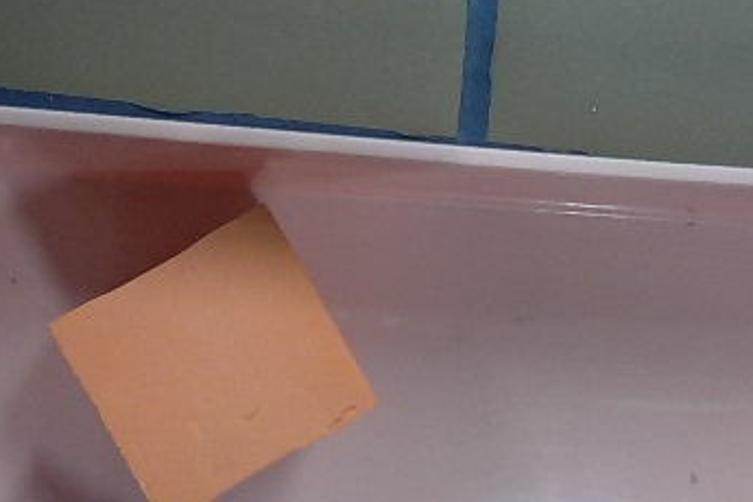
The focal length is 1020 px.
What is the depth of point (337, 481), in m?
0.324
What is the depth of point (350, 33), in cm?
33.0
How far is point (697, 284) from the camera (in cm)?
33.9
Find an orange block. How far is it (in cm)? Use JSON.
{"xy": [214, 365], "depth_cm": 26.1}
